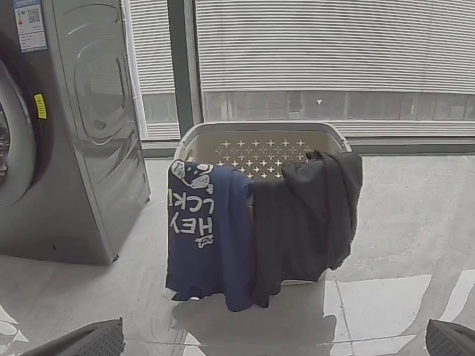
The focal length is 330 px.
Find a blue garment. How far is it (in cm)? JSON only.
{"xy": [209, 198], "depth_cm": 63.4}
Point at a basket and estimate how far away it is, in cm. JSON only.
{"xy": [255, 148], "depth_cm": 88.8}
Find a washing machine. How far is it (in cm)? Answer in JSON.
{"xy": [7, 44], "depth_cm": 55.7}
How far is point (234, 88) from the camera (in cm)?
143.5
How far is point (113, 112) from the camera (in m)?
0.87
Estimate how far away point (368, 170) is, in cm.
134.9
